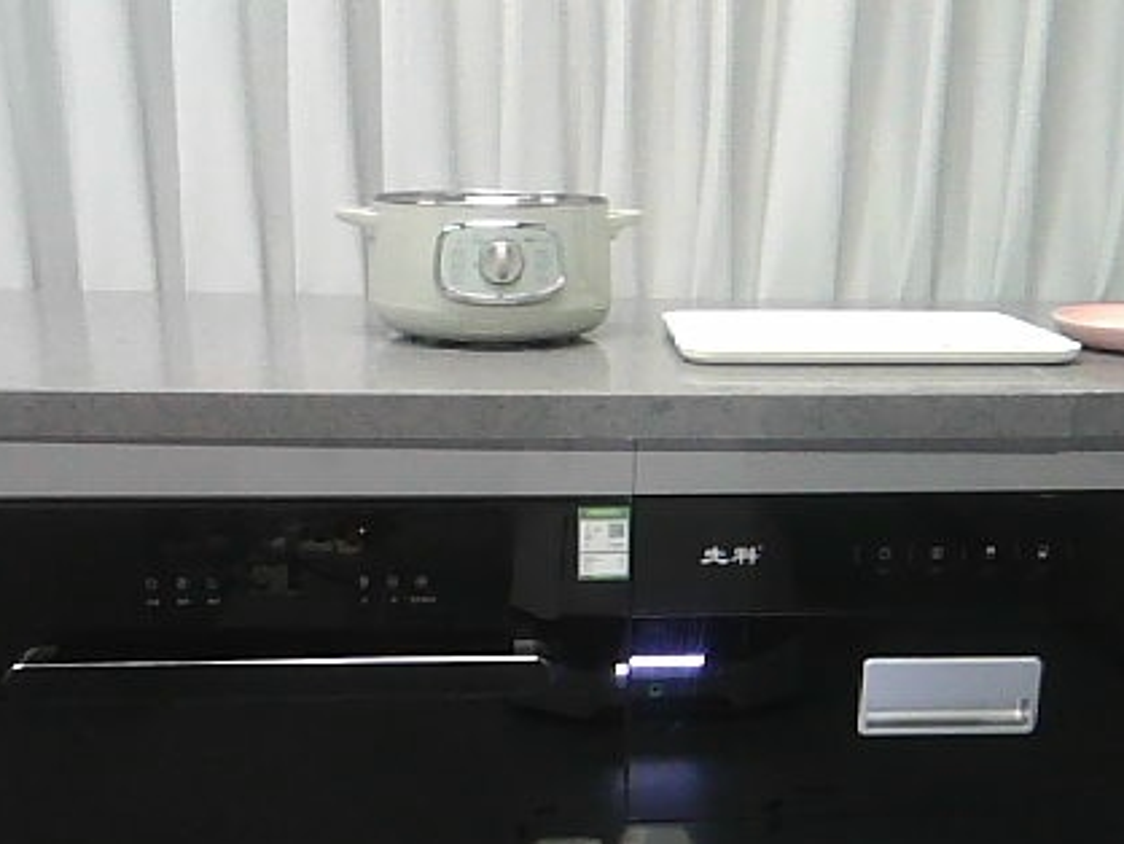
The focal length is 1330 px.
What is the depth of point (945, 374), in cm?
118.2
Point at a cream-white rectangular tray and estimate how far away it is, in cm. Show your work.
Location: (705, 334)
Edges: (670, 335), (1058, 335)
Apparent size = 1058 - 670 = 388 px
True size ≈ 37.4 cm
Depth = focal length × true size / apparent size = 1330 × 37.4 / 388 = 128.2 cm
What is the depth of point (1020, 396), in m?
1.108
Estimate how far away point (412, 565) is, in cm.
110.3
